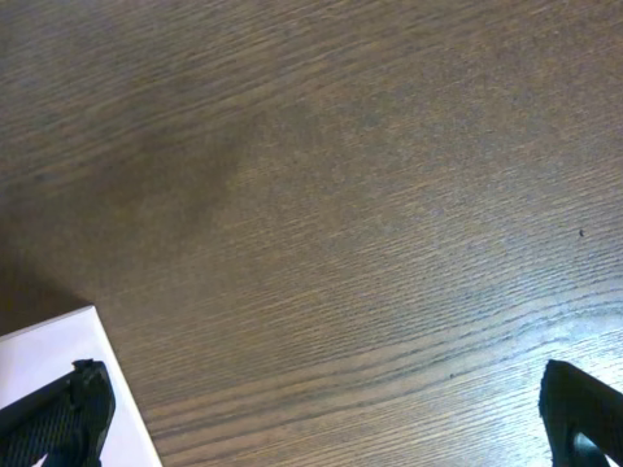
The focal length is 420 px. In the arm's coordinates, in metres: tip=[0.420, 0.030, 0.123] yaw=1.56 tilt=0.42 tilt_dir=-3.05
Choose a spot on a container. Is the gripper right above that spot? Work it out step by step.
Container: pixel (9, 378)
Going straight down, the gripper lands at: (326, 293)
Offset right in the image ≈ -0.177 m
Offset up in the image ≈ -0.051 m
Image right, in the arm's axes = (cos(yaw), sin(yaw)) = (cos(1.56), sin(1.56)) = (0.011, 1.000)
Image up, in the arm's axes = (-sin(yaw), cos(yaw)) = (-1.000, 0.011)
Move = offset right · image right + offset up · image up = -0.177 · (0.011, 1.000) + (-0.051) · (-1.000, 0.011) = (0.049, -0.178) m
Target = tip + move = (0.420, 0.030) + (0.049, -0.178) = (0.469, -0.148) m
Distance to move = √(0.049² + (-0.178)²) = 0.185 m
Lined up (within 0.02 m)? 0.185 ≥ 0.02, so no
